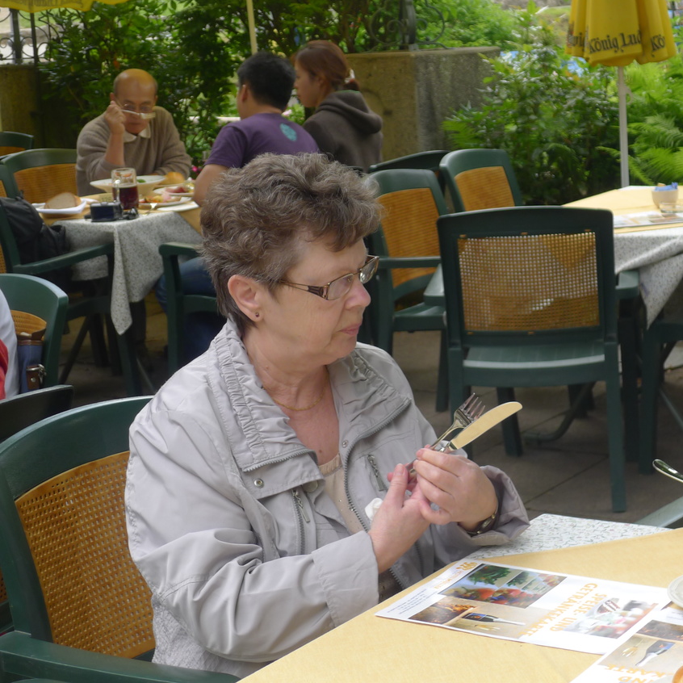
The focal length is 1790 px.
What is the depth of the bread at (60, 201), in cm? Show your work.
Endpoints: (44, 205), (80, 201)
Real span ≈ 12.5 cm
Span in pixels = √((80 − 44)² + (205 − 201)²) = 36 px
Depth = focal length × real span ÷ span in pixels = 1790 × 12.5 ÷ 36 = 621.5 cm
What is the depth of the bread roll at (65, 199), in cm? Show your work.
Endpoints: (44, 205), (80, 199)
Real span ≈ 12.4 cm
Span in pixels = √((80 − 44)² + (205 − 199)²) = 36 px
Depth = focal length × real span ÷ span in pixels = 1790 × 12.4 ÷ 36 = 616.6 cm
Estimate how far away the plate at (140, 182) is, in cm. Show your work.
Endpoints: (89, 184), (165, 179)
Real span ≈ 28.4 cm
Span in pixels = √((165 − 89)² + (184 − 179)²) = 76 px
Depth = focal length × real span ÷ span in pixels = 1790 × 28.4 ÷ 76 = 668.9 cm
